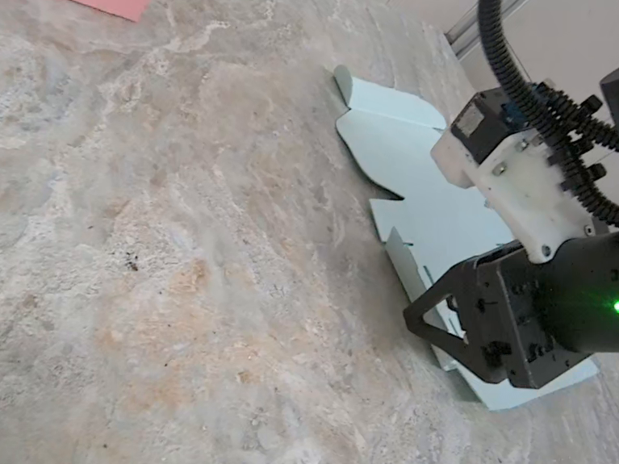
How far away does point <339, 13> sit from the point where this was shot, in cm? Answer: 64.0 centimeters
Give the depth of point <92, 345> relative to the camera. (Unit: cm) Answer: 23.9 centimeters
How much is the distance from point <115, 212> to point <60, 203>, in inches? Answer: 1.3 inches
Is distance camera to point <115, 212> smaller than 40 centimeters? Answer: yes
